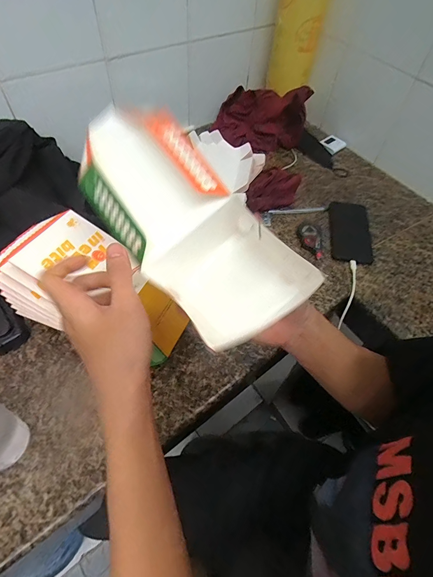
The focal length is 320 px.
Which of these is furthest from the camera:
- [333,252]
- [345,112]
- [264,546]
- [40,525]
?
[345,112]

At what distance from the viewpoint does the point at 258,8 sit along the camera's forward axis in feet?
2.627

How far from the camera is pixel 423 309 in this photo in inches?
21.56

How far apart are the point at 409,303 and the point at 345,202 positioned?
0.265m

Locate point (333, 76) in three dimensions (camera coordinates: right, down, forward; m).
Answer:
(0.309, -0.561, 0.837)

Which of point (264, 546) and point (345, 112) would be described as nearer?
point (264, 546)

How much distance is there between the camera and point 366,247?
24.35 inches

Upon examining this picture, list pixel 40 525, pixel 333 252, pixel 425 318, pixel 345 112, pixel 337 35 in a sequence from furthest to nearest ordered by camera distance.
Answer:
pixel 345 112 > pixel 337 35 > pixel 333 252 > pixel 425 318 > pixel 40 525

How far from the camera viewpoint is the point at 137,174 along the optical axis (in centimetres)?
32.0

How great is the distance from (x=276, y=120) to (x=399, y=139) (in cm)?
38.9

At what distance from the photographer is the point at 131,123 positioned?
0.290 meters

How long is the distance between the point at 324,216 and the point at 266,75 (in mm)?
518

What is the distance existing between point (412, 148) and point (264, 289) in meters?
0.906

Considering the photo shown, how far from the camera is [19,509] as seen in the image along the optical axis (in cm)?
35.8

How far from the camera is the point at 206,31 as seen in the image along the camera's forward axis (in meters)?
1.012

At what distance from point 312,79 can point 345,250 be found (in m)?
0.613

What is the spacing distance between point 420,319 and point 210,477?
43.7 centimetres

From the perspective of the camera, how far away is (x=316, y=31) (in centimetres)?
74.3

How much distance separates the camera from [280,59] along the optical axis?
0.830m

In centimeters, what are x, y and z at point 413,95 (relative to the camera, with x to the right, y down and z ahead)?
(43.7, -43.0, 70.2)

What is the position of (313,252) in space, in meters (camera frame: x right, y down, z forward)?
(0.189, -0.071, 0.618)

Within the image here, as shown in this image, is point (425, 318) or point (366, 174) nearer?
point (425, 318)

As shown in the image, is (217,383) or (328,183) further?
(328,183)
